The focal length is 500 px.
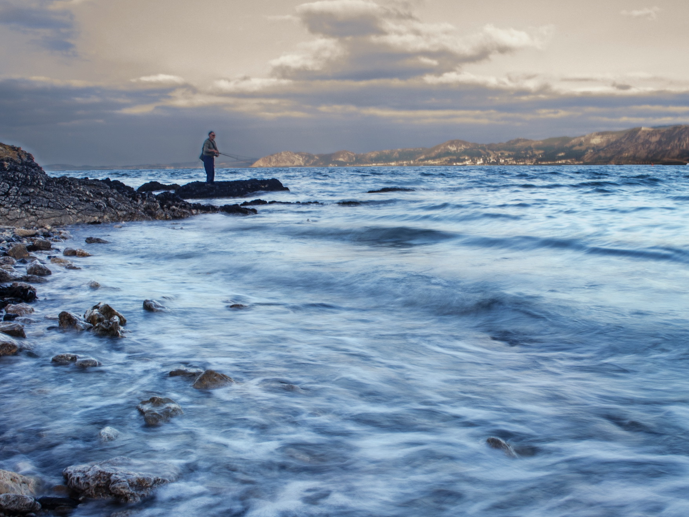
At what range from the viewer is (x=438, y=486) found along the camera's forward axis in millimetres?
2147

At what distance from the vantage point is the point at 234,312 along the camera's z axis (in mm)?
5205

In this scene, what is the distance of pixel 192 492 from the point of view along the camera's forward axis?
213 centimetres

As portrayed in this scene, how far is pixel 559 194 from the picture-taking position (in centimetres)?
2285

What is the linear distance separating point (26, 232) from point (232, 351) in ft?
26.7

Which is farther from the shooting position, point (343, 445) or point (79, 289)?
point (79, 289)

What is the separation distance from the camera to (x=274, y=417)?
2816mm

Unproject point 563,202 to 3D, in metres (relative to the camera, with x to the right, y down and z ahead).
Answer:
(8.32, -2.11, 18.31)

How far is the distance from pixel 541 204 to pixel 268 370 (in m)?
16.4

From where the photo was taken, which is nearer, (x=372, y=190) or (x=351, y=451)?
(x=351, y=451)

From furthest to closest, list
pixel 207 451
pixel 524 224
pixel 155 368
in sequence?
pixel 524 224 > pixel 155 368 > pixel 207 451

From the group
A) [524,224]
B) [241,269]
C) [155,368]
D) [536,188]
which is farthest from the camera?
[536,188]

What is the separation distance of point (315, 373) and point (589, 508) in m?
1.96

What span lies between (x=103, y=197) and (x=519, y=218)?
37.7 ft

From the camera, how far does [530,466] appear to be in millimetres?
2310

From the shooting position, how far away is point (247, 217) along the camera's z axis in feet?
52.1

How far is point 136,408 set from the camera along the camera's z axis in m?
2.88

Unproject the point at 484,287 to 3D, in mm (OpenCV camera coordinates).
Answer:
(1761, 360, 6199)

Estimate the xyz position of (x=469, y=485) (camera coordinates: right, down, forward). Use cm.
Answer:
(54, 97, 214)

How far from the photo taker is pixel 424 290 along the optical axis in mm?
6181

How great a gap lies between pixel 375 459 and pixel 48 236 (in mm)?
10169

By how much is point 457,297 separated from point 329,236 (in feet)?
20.7

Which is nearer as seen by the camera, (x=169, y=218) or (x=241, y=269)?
(x=241, y=269)
